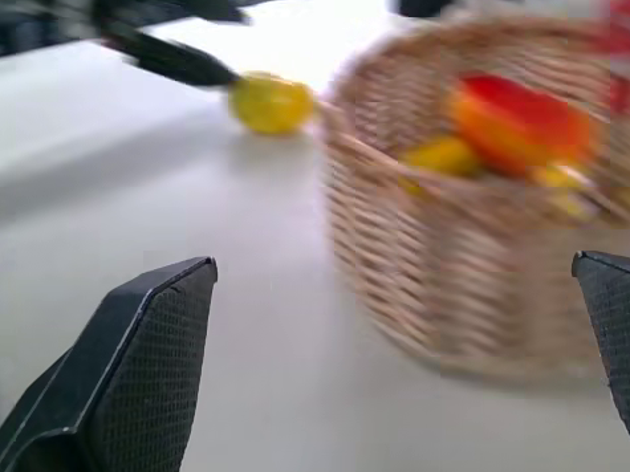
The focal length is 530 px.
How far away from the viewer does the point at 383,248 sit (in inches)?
8.18

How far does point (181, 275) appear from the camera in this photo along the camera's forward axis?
0.088m

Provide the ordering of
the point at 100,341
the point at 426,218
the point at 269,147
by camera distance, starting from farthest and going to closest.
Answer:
the point at 269,147 > the point at 426,218 > the point at 100,341

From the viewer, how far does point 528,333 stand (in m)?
0.197

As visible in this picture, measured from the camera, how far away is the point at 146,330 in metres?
0.071

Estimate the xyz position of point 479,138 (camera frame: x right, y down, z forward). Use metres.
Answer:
(0.097, -0.057, 0.304)

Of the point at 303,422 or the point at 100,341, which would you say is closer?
the point at 100,341

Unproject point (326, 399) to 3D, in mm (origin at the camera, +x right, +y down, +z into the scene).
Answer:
(5, 68, 217)

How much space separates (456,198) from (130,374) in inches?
5.15

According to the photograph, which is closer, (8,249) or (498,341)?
(498,341)

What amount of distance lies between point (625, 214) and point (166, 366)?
151 mm

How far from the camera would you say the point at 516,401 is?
203mm

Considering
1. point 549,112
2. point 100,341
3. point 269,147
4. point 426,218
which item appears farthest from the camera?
point 269,147

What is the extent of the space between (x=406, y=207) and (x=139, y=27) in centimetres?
25.9

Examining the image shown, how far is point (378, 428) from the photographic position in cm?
20.3

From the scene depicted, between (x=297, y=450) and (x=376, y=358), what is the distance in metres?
0.053

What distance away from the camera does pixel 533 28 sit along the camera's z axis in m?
0.306

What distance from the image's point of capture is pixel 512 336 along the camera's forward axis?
0.653 feet

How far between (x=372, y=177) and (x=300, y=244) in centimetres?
12.2

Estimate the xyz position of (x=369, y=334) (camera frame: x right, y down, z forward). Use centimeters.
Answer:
(2.5, 4.6, 24.2)

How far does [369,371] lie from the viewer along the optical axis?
0.225 metres

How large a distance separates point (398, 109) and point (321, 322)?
0.147m

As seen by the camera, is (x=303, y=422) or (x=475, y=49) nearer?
(x=303, y=422)
